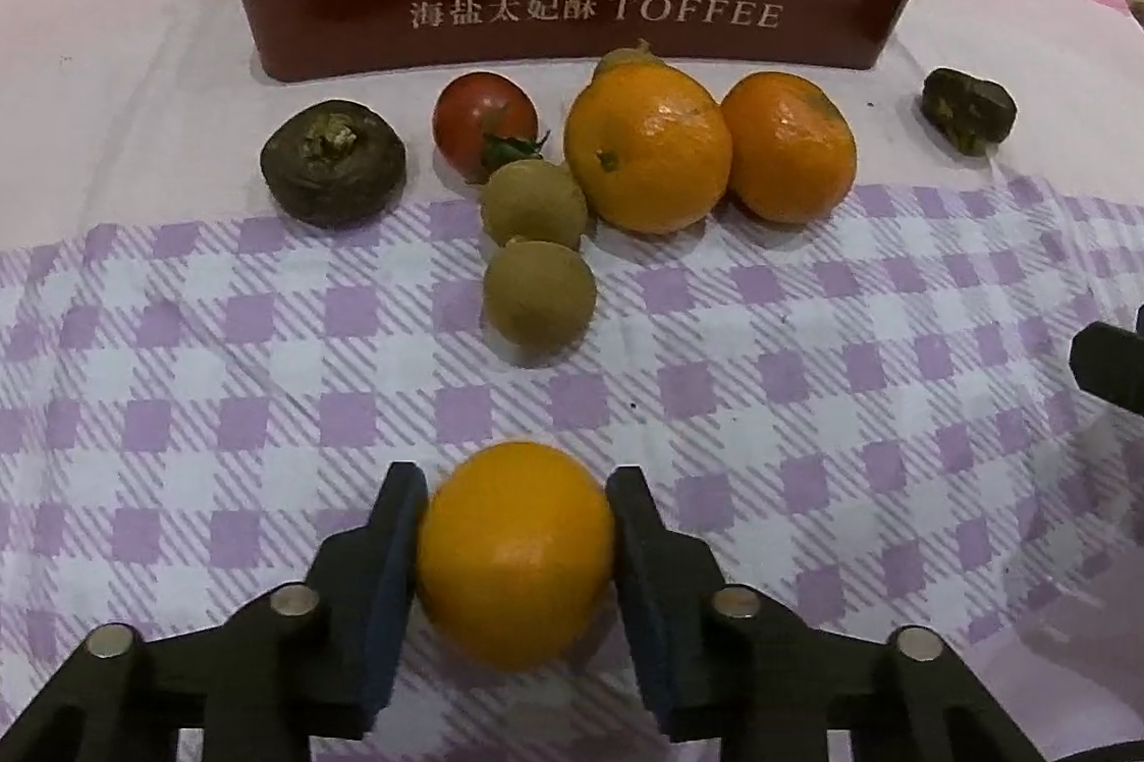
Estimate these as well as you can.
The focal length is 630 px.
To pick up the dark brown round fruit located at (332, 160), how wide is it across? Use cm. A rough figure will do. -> I'd estimate 3cm.
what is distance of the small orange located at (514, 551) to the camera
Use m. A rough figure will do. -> Maybe 0.09m.
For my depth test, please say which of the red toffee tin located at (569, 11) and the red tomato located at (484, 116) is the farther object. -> It's the red toffee tin.
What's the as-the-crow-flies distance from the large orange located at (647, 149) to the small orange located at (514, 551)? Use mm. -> Just about 89mm.
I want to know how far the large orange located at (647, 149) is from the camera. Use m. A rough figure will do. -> The depth is 0.13m.
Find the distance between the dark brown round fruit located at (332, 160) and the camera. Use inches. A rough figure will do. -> 6in.
